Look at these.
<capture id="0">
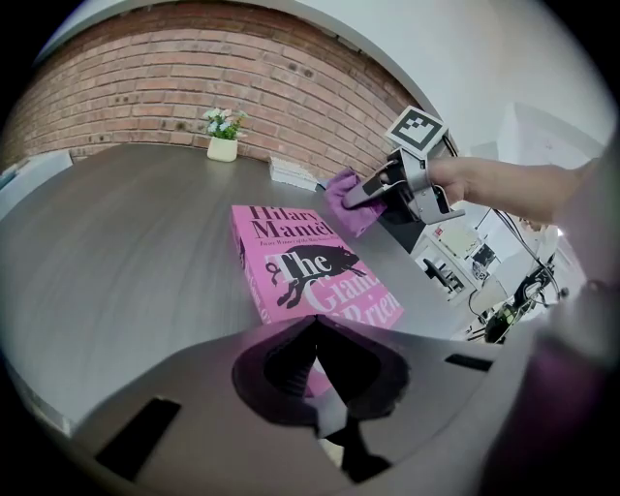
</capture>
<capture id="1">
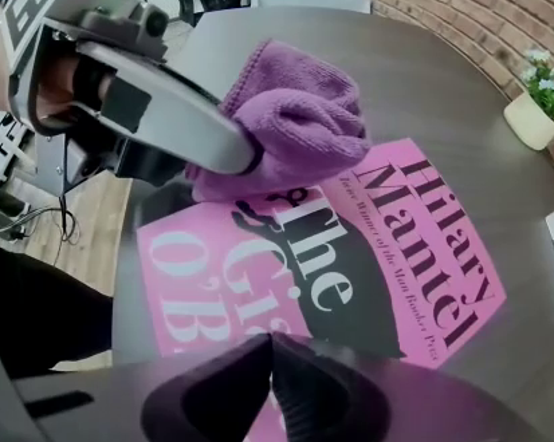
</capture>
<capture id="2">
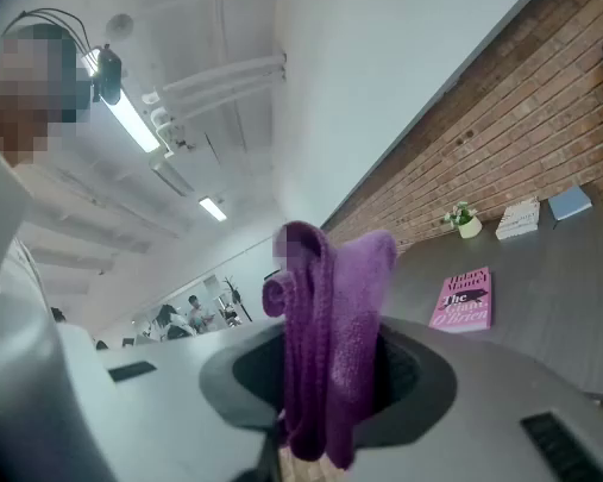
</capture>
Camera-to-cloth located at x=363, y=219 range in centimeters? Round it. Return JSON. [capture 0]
{"value_cm": 23}
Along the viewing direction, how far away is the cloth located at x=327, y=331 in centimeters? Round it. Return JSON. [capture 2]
{"value_cm": 8}
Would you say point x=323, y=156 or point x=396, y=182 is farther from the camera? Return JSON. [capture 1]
{"value": "point x=396, y=182"}
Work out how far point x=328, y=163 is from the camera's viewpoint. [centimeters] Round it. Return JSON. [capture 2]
{"value_cm": 163}
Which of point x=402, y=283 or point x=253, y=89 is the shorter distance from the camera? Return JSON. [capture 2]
{"value": "point x=402, y=283"}
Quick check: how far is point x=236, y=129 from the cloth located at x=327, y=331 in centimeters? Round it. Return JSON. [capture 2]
{"value_cm": 296}
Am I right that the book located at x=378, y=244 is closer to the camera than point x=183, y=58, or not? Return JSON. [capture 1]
{"value": true}
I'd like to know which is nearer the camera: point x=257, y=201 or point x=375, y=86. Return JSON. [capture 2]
{"value": "point x=375, y=86"}
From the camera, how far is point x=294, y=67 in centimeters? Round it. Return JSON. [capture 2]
{"value_cm": 122}
